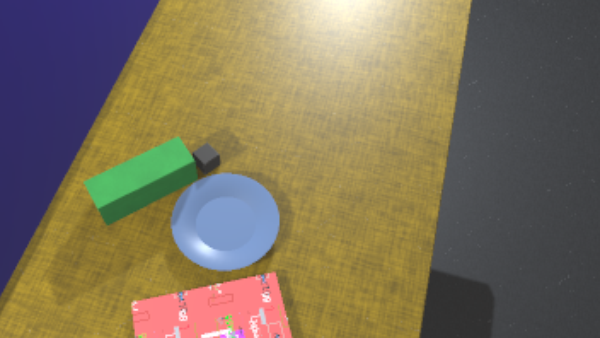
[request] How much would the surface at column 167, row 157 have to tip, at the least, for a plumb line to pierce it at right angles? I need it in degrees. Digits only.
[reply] 0
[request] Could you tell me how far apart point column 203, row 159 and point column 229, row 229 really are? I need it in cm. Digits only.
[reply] 12.4
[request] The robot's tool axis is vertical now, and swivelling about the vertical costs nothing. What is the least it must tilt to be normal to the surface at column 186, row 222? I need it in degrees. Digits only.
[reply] 20
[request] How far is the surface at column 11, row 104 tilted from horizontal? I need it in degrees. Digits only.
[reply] 90
